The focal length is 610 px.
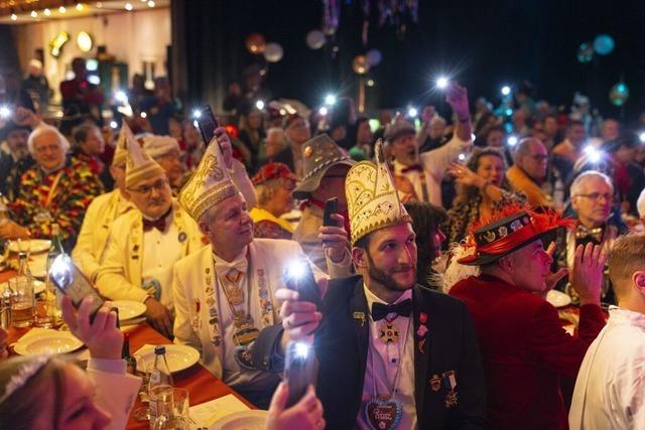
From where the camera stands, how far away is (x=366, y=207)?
8.00 feet

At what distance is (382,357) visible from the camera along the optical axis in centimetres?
240

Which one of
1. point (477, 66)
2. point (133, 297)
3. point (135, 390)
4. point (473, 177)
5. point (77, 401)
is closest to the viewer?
point (77, 401)

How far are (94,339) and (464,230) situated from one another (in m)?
3.88

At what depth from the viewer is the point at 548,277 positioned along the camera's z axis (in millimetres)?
3080

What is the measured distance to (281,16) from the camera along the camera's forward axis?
16.4 meters

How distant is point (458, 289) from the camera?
9.29 ft

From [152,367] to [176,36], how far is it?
12623 millimetres

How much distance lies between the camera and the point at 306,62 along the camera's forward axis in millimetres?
17234

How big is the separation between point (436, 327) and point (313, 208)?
67.3 inches

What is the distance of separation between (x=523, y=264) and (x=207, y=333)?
5.35ft

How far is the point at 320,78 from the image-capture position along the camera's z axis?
17.4 meters

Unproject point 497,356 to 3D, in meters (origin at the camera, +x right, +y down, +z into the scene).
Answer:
(0.75, 0.61, 2.61)

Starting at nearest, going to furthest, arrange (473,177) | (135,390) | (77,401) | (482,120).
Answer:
1. (77,401)
2. (135,390)
3. (473,177)
4. (482,120)

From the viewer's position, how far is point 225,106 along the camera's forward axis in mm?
11789

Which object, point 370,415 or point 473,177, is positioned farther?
point 473,177

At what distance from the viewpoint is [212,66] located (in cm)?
1444

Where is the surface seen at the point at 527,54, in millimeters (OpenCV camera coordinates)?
(5793, -4526, 17109)

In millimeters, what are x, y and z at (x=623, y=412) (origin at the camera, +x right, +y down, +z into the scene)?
(1070, 703, 2154)

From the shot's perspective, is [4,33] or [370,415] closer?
[370,415]

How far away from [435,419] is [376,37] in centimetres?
1644

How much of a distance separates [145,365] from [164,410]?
1.65 ft
